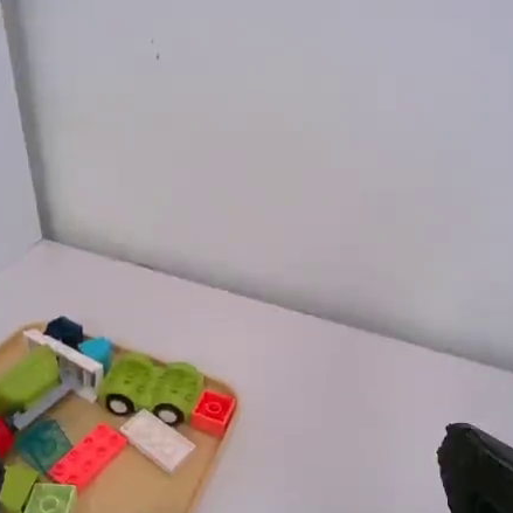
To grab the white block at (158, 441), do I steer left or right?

I'd say left.

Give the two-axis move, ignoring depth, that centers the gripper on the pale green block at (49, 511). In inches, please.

5.1 inches to the left and 9.1 inches down.

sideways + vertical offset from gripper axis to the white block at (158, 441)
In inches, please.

Go 2.2 inches to the left and 9.1 inches down.

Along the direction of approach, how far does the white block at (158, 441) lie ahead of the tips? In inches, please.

9.2 inches along the approach axis.

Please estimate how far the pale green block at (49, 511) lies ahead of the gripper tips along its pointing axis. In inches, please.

6.4 inches more.

